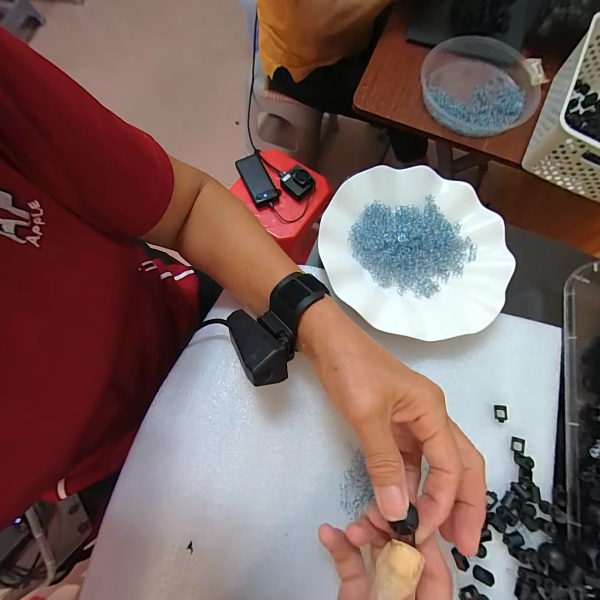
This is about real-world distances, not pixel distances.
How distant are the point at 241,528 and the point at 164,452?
0.092 metres

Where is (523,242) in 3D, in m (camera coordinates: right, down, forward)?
(0.258, -0.066, 0.353)

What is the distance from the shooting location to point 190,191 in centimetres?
30.7

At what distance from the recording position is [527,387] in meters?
0.284

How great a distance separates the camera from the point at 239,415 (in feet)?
0.895

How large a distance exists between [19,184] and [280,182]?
75.5cm

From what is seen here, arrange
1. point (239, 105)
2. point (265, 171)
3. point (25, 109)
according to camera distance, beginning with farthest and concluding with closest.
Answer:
point (239, 105)
point (265, 171)
point (25, 109)

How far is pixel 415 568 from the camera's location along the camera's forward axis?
0.155 metres

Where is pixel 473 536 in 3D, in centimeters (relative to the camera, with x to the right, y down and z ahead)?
(10.4, 14.2, 18.4)

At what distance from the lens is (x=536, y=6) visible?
62.8 centimetres

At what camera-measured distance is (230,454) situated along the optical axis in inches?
10.35

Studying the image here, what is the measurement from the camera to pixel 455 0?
0.651 meters

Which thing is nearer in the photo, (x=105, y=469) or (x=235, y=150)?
(x=105, y=469)

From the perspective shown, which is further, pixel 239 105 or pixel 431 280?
pixel 239 105

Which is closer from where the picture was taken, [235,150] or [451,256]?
[451,256]

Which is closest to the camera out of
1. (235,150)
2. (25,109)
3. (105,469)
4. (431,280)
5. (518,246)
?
(25,109)

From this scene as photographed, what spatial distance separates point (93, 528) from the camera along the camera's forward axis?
60.9cm

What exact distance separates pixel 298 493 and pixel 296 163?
834 millimetres

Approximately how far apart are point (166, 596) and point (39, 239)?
0.918ft

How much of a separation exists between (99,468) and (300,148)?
4.402ft

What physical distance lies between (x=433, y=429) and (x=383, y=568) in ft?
0.250

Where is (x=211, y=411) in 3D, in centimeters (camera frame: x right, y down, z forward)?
(-8.1, 10.2, 28.0)

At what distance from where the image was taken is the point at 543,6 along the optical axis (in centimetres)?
62.3
